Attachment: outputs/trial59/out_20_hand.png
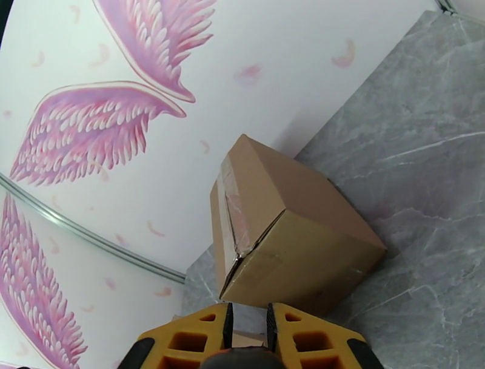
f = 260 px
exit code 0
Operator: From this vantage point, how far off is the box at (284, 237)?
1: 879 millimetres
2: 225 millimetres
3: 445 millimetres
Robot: 2
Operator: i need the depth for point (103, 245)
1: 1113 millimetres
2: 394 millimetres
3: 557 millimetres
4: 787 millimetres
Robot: 4
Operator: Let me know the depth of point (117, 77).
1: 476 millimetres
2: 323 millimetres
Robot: 1
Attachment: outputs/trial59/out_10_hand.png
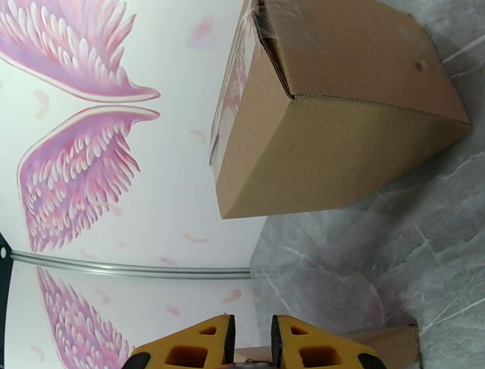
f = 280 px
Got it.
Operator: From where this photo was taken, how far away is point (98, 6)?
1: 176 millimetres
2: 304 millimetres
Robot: 2
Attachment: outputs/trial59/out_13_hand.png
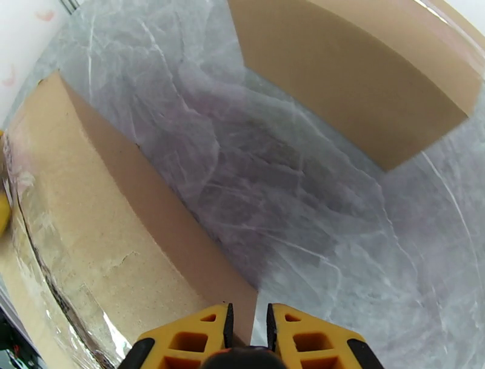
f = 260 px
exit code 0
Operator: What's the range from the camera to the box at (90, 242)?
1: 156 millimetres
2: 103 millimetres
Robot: 2
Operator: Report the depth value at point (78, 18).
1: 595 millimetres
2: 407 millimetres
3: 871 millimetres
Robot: 2
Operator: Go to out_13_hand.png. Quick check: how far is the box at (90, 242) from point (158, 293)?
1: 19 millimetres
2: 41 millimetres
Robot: 2
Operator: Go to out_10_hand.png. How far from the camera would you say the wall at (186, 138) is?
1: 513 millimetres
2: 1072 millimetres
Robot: 1
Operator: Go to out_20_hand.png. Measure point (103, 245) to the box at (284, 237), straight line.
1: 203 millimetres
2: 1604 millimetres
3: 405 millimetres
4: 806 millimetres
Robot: 4
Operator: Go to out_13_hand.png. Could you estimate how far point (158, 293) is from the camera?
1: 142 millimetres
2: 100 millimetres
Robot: 2
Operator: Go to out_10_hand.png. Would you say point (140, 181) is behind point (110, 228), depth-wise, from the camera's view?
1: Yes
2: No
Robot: 2
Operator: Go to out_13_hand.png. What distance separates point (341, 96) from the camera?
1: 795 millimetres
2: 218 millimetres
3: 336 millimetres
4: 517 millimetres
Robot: 2
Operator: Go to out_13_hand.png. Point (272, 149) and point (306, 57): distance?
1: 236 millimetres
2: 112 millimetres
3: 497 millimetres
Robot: 2
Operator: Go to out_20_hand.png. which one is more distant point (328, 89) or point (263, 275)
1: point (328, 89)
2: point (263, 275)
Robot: 1
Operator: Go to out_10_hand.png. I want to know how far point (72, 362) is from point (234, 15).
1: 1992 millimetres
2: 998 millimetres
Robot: 2
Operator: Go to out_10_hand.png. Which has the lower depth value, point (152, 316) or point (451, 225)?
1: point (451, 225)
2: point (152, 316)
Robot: 1
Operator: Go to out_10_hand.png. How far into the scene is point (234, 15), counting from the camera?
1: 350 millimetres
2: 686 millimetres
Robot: 1
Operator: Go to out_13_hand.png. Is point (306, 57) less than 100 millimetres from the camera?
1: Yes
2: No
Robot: 2
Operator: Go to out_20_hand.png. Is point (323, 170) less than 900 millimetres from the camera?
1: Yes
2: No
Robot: 1
